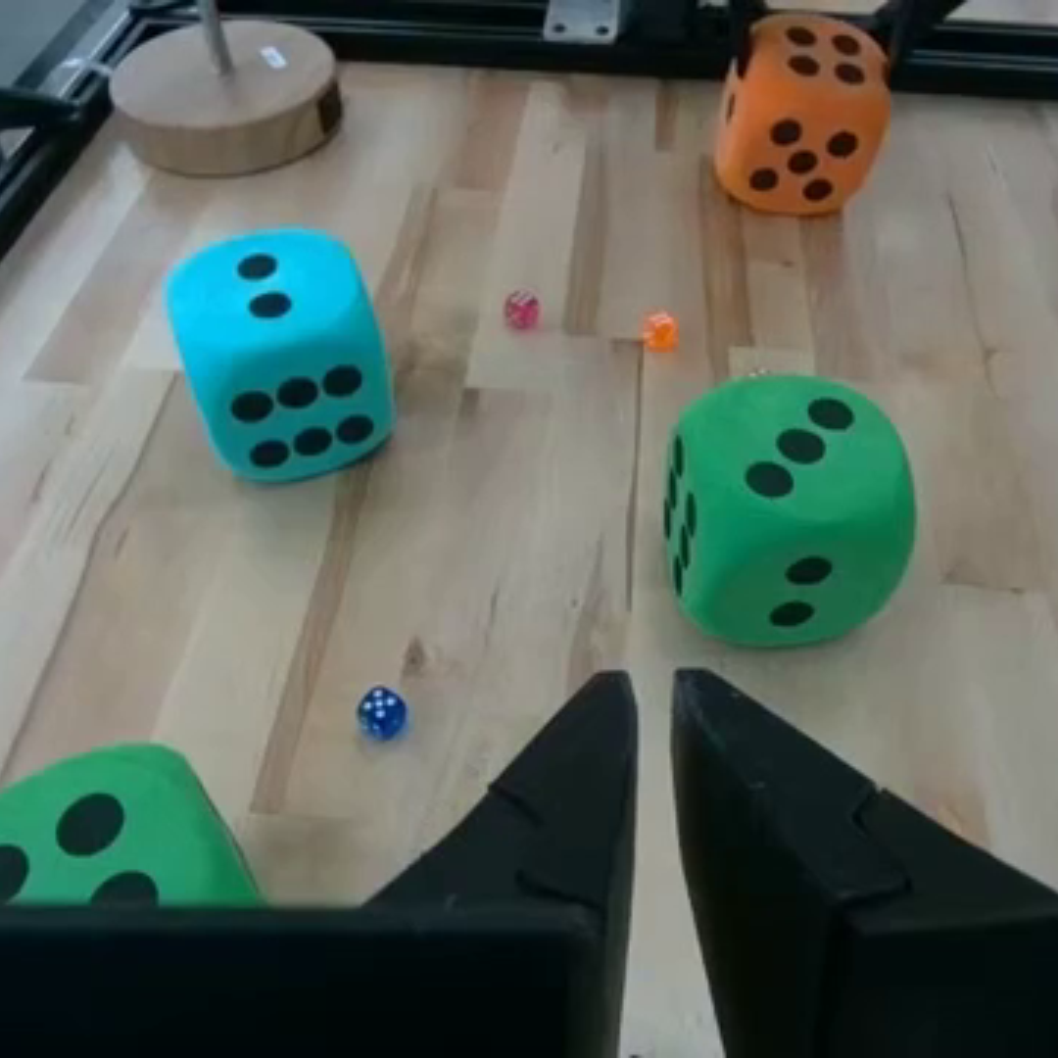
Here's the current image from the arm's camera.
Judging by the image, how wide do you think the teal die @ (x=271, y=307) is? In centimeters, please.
7.8 centimeters

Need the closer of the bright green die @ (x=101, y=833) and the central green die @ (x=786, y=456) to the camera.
the bright green die

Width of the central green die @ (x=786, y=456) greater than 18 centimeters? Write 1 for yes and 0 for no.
0

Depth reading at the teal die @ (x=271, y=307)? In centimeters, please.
38.6 centimeters

